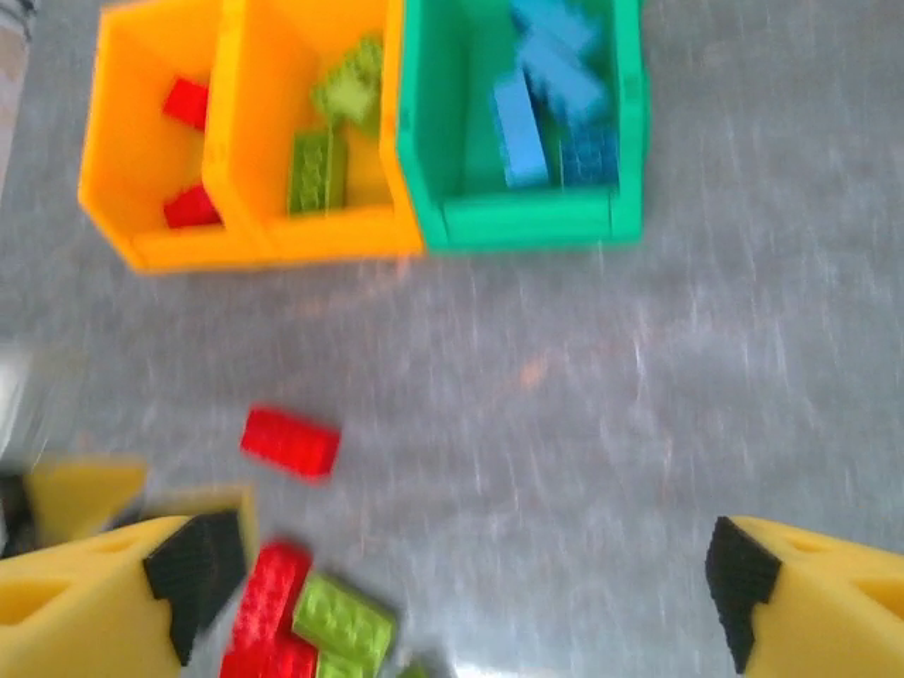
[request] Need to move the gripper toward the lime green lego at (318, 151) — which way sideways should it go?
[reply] left
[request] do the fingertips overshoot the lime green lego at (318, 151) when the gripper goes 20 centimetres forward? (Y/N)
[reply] N
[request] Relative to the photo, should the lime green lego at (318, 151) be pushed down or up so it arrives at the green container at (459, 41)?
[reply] up
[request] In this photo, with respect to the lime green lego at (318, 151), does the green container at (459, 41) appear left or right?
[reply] right
